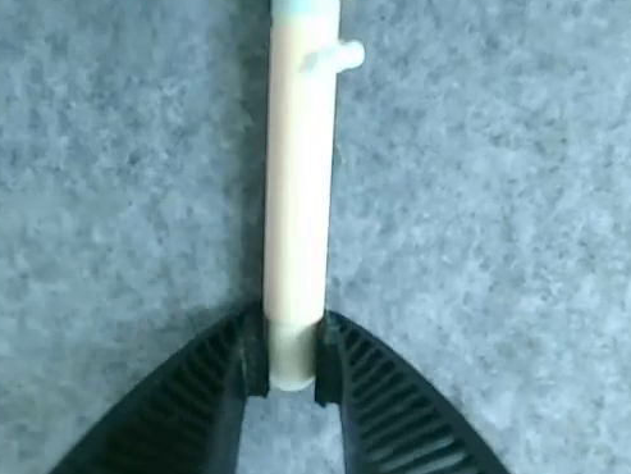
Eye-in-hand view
What depth does the camera see the surface at <376, 329> at in m? Leave out the unit.
Answer:
0.127
what depth is the surface at <574, 83> at
Report lengths in m. Leave out the unit.
Answer:
0.117
Guess how far the surface at <168, 369> is from the lens. Report lengths in m. Leave out the unit.
Answer:
0.104
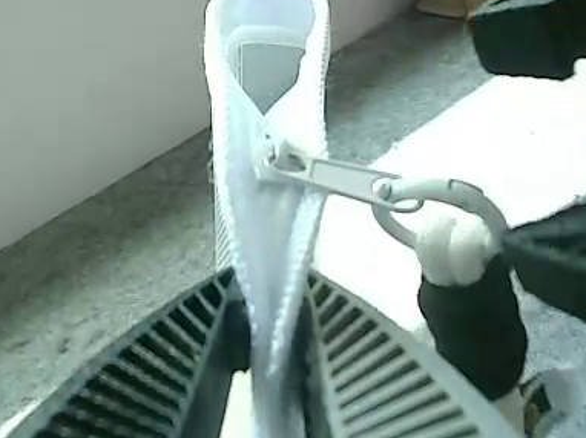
What depth does the camera see the surface at <167, 326> at in m? Leave out the unit.
Answer:
0.120
what depth is the surface at <152, 98> at
Report lengths in m. Leave out the unit.
Answer:
0.546
Guess how far the surface at <260, 351> is from the lens. Report lengths in m. Leave out the unit.
Answer:
0.131
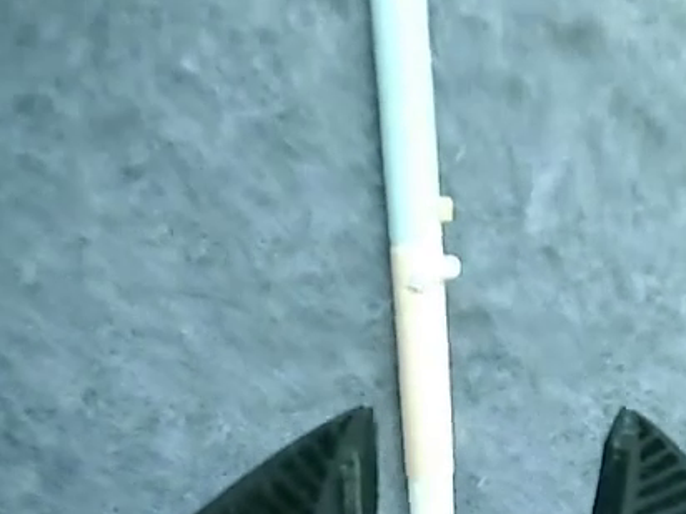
What depth does the camera see the surface at <536, 230> at in m? Leave out the unit.
Answer:
0.175
what depth is the surface at <207, 157> at
Report lengths in m. Leave out the unit.
Answer:
0.177
Guess how far the surface at <338, 29> is from the lens. Report lengths in m. Leave out the unit.
Answer:
0.170
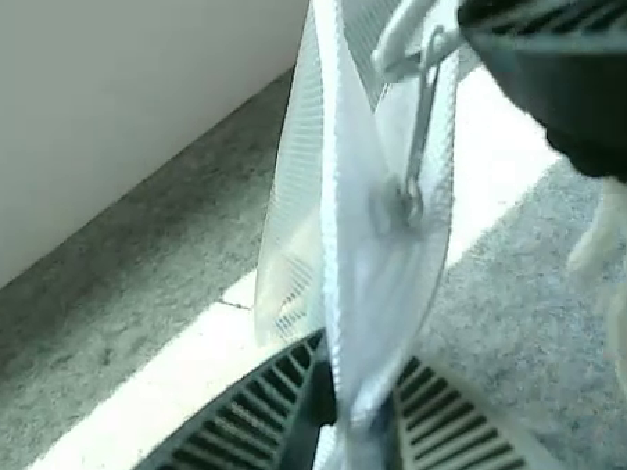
What depth does the camera see the surface at <365, 251> at in m? Leave out the unit.
Answer:
0.125
what depth is the surface at <158, 235> at
Report lengths in m. Leave out the unit.
Answer:
0.426
Guess how far the surface at <548, 411> is from the lens. Report lengths in m. Leave out the unit.
Answer:
0.245
